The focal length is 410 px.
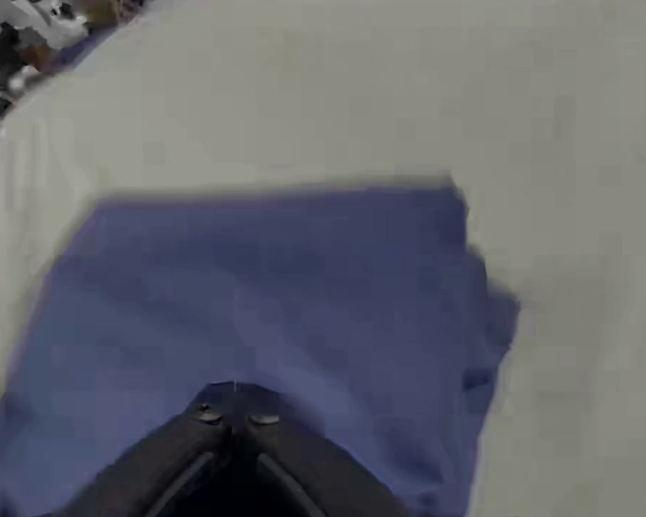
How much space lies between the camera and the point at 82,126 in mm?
487

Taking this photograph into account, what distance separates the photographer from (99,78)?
24.65 inches

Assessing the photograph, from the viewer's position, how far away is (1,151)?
0.67 m

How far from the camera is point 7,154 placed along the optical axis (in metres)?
0.62

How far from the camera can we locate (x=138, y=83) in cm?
49.7

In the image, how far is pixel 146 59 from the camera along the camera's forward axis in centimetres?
56.4
